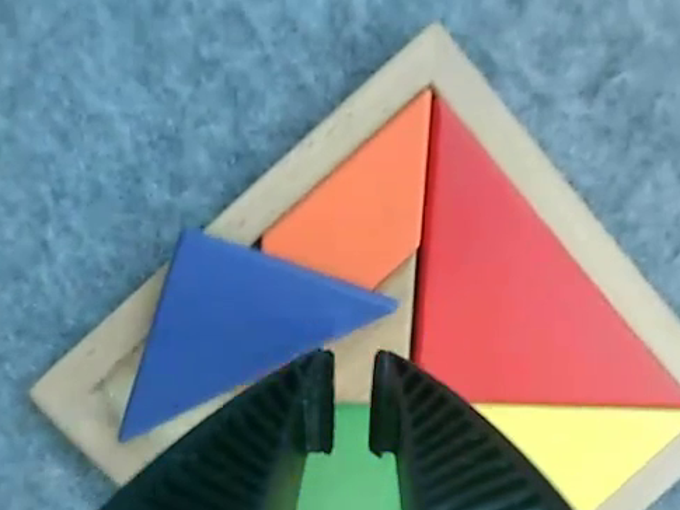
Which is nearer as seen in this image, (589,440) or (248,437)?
(248,437)

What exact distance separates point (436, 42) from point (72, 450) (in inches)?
4.91

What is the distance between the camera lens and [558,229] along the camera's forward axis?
0.466ft

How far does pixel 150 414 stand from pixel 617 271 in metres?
0.110

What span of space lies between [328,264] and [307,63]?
4.6 centimetres

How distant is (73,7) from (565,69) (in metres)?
0.111

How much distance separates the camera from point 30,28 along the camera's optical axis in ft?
0.462

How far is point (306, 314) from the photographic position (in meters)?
0.138

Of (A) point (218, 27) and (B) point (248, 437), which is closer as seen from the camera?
(B) point (248, 437)

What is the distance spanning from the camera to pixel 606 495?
0.149 metres

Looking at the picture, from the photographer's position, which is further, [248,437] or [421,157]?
[421,157]

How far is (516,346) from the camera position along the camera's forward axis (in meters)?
0.143

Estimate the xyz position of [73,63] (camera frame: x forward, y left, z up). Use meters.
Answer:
(0.142, 0.058, 0.042)

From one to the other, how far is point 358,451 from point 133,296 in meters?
0.061

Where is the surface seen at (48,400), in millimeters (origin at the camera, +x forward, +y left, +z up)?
(143, 64, -32)

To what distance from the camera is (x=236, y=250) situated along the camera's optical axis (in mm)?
136

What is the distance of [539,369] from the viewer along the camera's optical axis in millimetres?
144

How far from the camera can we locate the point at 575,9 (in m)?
0.145

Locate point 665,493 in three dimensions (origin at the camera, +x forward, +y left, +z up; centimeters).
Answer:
(15.7, -8.2, -6.1)

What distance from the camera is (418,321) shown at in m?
0.142
